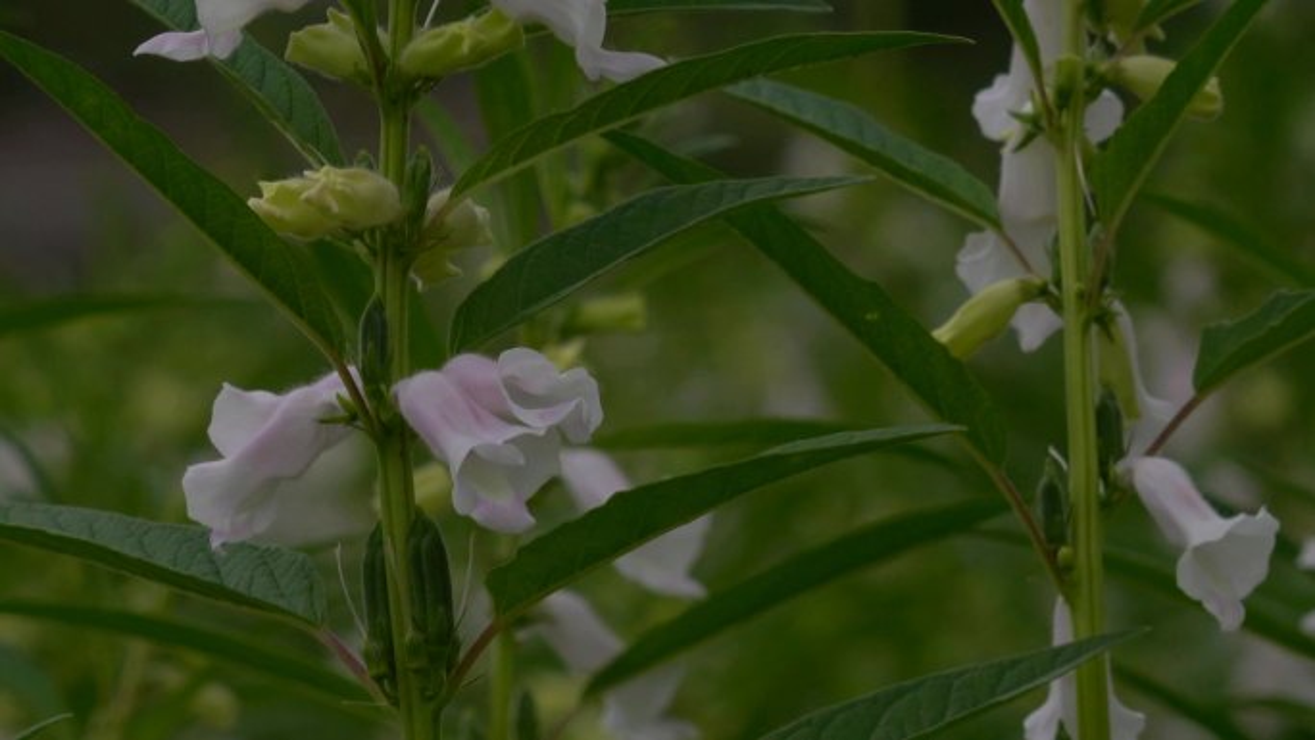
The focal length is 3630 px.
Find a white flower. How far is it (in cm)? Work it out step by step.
Position in the image: (498, 427)
Opposite edges: (423, 439), (600, 412)
Span in the image = sqrt((600 - 423)**2 + (439 - 412)**2) = 179 px
Actual span ~ 2.5 cm
Depth = focal length * actual span / span in the image = 3630 * 2.5 / 179 = 50.7 cm
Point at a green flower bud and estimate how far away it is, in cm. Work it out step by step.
Position in the image: (327, 202)
Opposite edges: (250, 206), (400, 197)
Span in the image = sqrt((400 - 250)**2 + (206 - 197)**2) = 150 px
Actual span ~ 2.1 cm
Depth = focal length * actual span / span in the image = 3630 * 2.1 / 150 = 50.8 cm
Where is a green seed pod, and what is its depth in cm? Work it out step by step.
Position in the image: (431, 608)
Opposite edges: (423, 514), (435, 696)
Span in the image = sqrt((435 - 423)**2 + (696 - 514)**2) = 182 px
Actual span ~ 2.6 cm
Depth = focal length * actual span / span in the image = 3630 * 2.6 / 182 = 51.9 cm
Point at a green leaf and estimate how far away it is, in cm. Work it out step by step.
Position in the image: (673, 93)
Opposite edges: (462, 173), (958, 39)
Span in the image = sqrt((958 - 462)**2 + (173 - 39)**2) = 514 px
Actual span ~ 7.3 cm
Depth = focal length * actual span / span in the image = 3630 * 7.3 / 514 = 51.6 cm
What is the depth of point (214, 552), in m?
0.532
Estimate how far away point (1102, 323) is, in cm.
59.3
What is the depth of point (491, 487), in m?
0.517
